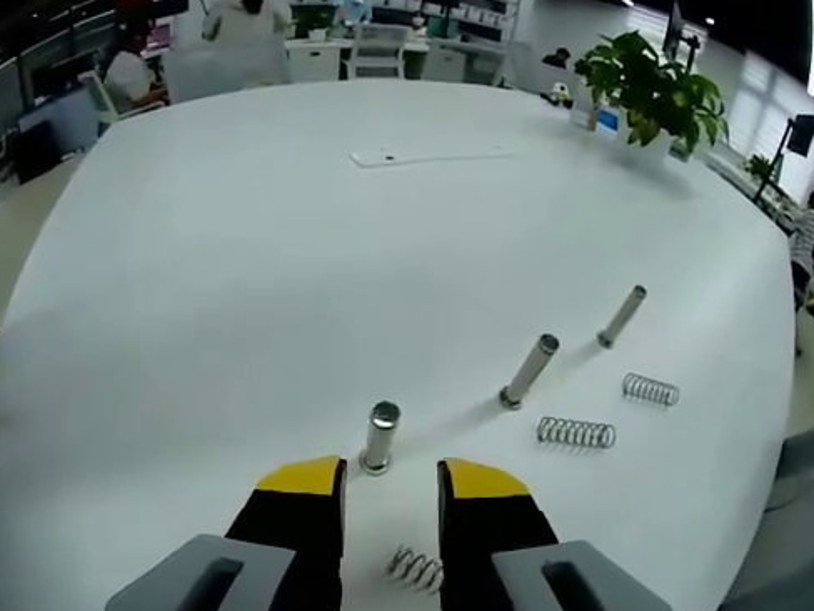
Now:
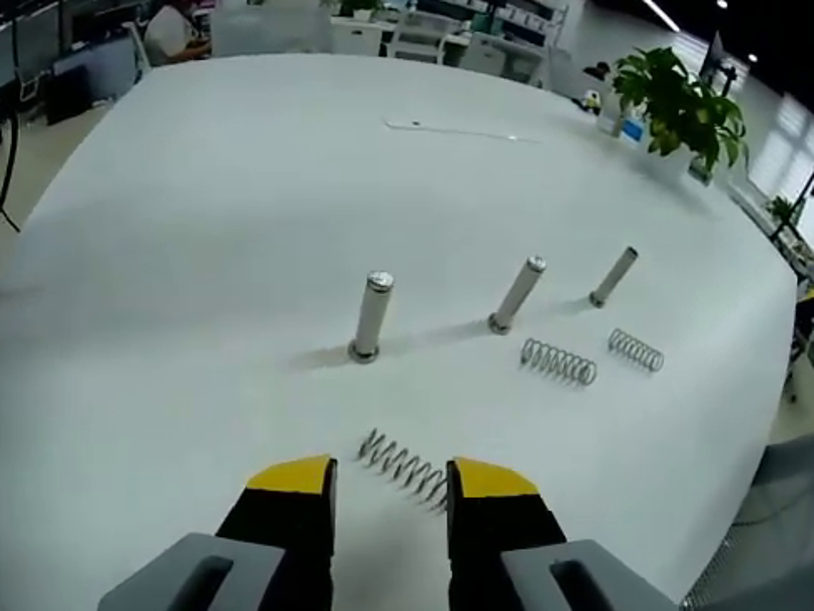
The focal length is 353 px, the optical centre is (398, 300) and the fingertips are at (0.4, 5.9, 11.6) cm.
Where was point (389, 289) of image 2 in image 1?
[394, 426]
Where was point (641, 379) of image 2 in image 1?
[657, 418]
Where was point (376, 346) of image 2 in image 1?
[387, 457]
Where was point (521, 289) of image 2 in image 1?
[533, 368]
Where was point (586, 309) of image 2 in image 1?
[596, 354]
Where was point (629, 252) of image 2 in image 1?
[637, 292]
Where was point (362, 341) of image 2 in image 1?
[373, 455]
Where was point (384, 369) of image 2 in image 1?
[399, 477]
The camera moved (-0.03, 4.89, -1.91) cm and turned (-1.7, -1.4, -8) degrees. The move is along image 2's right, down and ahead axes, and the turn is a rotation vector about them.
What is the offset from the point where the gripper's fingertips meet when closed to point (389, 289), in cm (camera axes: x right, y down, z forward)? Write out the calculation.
Same point in image 1: (394, 426)
Lens distortion: small
Without the rotation = (394, 426) rotated by (1.7, 1.4, 8) degrees = (386, 413)
Disparity in y = 413 − 289 = 124 px
Pixels from centre = 413 − 300 = 113 px
Depth = (focal length × move down − pixels from centre × move ahead) ÷ disparity = (353 × 4.89 − 113 × (-1.91)) ÷ 124 = (1726.17 − (-215.83)) ÷ 124 = 1942 ÷ 124 = 15.7 cm
Right of the camera = (x − centre x) × depth ÷ focal length = (389 − 398) × 15.7 ÷ 353 = -0.4 cm
Down from the camera = (y − centre y) × depth ÷ focal length = (289 − 300) × 15.7 ÷ 353 = -0.5 cm
Offset = (right, down, depth) − fingertips = (-0.4, -0.5, 15.7) − (0.4, 5.9, 11.6) = (-0.8, -6.4, 4.1) cm
Between the fingers? no
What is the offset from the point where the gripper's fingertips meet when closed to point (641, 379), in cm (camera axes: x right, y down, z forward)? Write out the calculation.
Same point in image 1: (657, 418)
Lens distortion: too large to triangulate
Depth by eye ≈ 22.0 cm
Right of the camera ≈ 18.7 cm
Down from the camera ≈ 6.1 cm
Offset = (right, down, depth) − fingertips = (18.7, 6.1, 22.0) − (0.4, 5.9, 11.6) = (18.3, 0.2, 10.4) cm
Between the fingers? no
